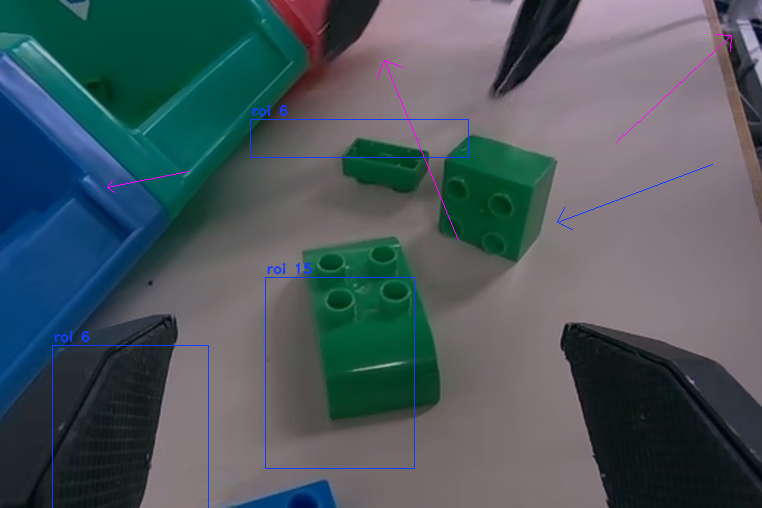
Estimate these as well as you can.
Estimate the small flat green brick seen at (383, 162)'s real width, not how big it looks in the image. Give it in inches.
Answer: 0.7 inches
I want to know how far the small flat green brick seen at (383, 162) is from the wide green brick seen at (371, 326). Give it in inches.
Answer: 3.7 inches
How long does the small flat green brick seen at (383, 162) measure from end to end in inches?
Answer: 1.4 inches
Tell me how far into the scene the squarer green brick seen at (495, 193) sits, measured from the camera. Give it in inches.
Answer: 7.5 inches
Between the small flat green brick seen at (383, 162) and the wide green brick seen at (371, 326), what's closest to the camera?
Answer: The wide green brick
